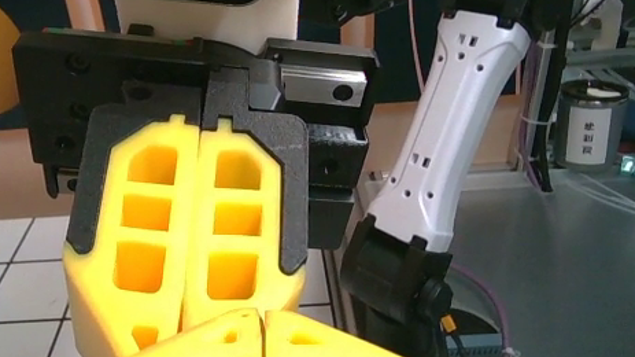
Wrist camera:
The width of the small label near (587, 122) is 49 mm.
The image puts the small label near (587, 122) at a depth of 713 mm.
